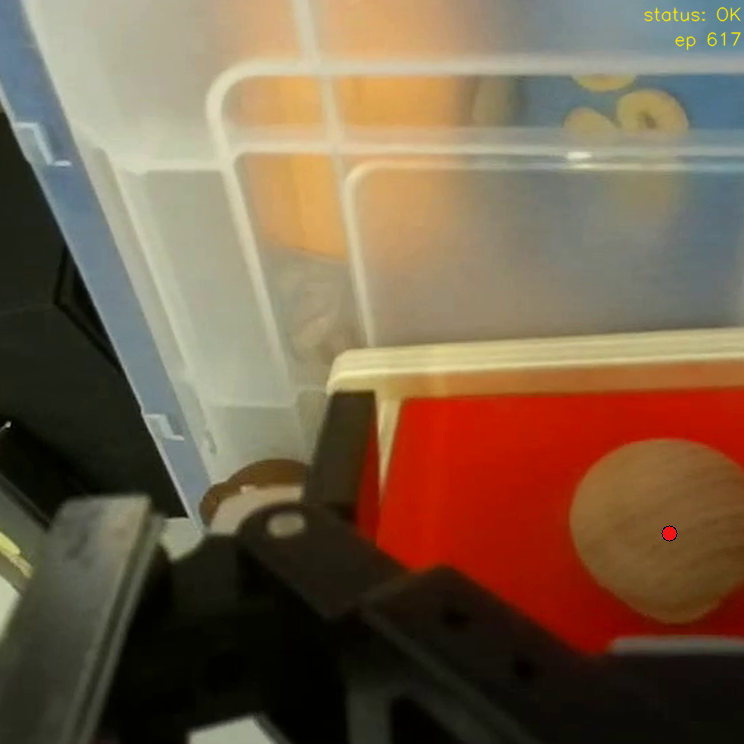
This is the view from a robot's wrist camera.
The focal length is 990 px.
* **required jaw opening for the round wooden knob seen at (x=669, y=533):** 3.6 cm
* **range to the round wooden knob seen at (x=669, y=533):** 18.9 cm
